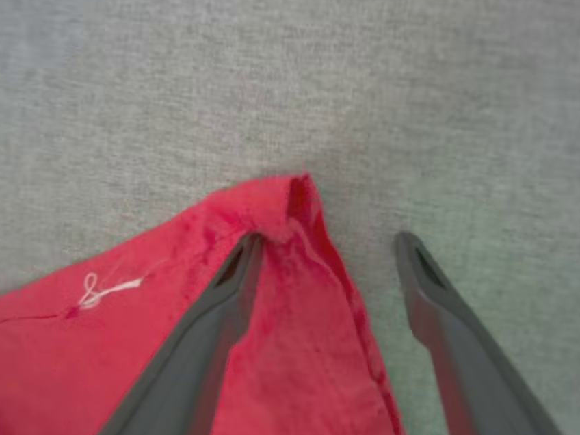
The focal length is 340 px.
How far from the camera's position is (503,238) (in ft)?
0.309

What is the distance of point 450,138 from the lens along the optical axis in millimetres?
94

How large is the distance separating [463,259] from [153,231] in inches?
4.03

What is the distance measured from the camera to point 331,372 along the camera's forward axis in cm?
11.1

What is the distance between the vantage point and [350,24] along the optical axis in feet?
0.321

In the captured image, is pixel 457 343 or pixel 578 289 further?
pixel 578 289

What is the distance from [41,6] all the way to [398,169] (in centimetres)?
13.5

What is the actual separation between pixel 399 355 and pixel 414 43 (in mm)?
98

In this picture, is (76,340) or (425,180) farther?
(76,340)

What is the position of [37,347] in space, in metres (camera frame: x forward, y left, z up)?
(0.139, 0.101, -0.052)

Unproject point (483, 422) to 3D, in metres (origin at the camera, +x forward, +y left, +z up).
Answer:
(0.053, -0.033, -0.035)

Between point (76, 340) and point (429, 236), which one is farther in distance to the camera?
point (76, 340)

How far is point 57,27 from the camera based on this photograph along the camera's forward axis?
120 mm

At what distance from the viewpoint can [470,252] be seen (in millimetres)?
97

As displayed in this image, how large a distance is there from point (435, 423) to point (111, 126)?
150 millimetres

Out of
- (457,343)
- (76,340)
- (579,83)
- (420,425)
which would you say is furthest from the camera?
(76,340)

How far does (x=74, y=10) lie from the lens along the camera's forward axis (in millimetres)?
118

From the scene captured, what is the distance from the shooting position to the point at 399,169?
98 mm

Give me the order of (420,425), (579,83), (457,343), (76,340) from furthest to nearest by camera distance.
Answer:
(76,340) > (420,425) > (579,83) > (457,343)

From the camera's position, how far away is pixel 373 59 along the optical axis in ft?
0.319

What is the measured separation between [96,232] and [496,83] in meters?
0.139

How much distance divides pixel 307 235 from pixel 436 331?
47mm

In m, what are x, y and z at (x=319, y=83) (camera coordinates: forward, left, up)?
(0.101, -0.009, 0.041)
